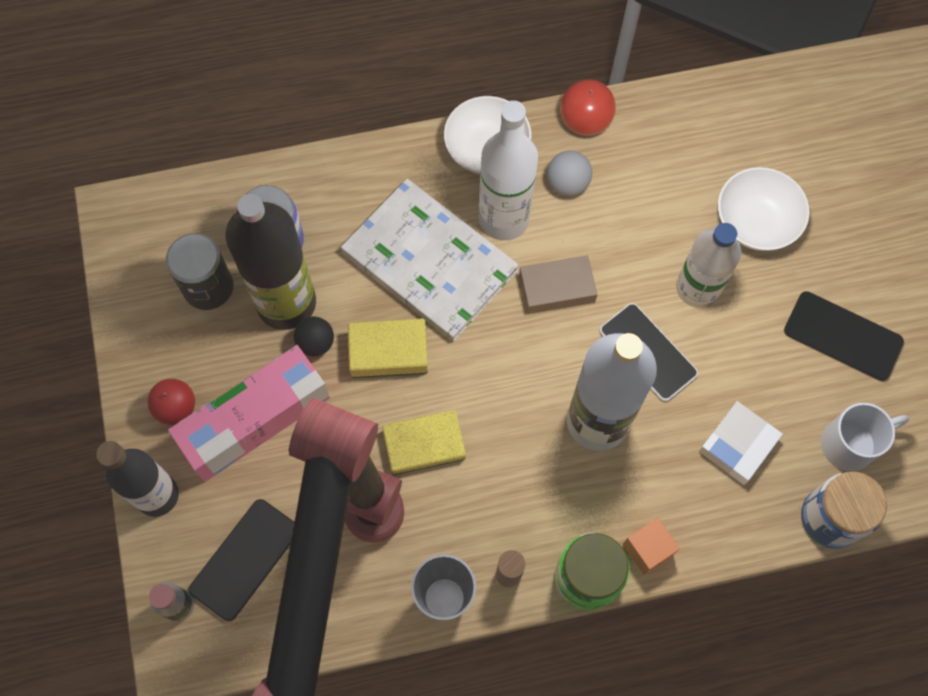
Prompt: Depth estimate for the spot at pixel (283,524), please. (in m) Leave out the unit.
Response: 1.57

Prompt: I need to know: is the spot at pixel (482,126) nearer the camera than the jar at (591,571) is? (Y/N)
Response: N

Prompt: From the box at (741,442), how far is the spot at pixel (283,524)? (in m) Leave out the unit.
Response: 0.63

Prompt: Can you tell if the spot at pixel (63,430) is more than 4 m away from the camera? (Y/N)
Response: N

